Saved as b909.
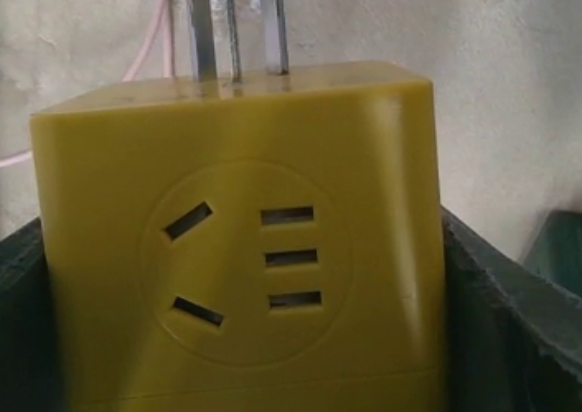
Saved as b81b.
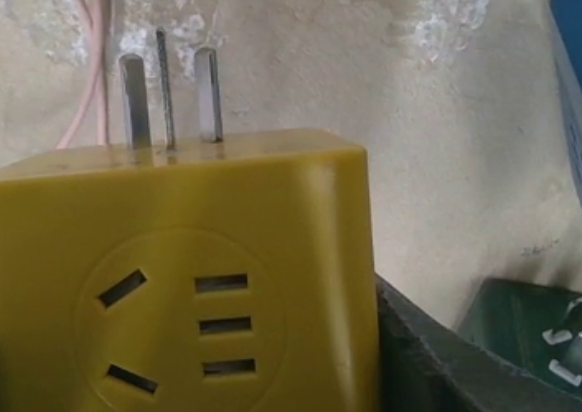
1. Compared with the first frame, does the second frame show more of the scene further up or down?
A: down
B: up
B
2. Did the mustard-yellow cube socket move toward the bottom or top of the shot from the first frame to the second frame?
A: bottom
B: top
A
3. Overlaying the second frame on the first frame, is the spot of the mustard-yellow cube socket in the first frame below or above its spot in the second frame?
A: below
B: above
B
